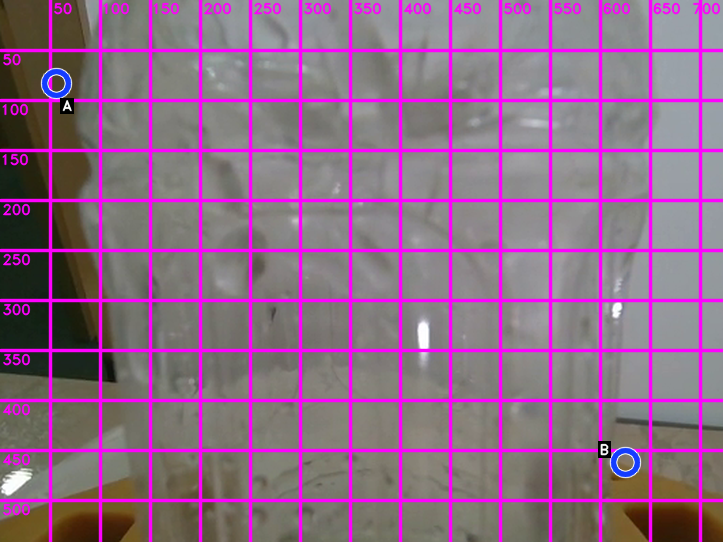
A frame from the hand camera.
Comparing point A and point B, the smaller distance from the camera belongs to point A.
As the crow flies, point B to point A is 64.2 centimeters.
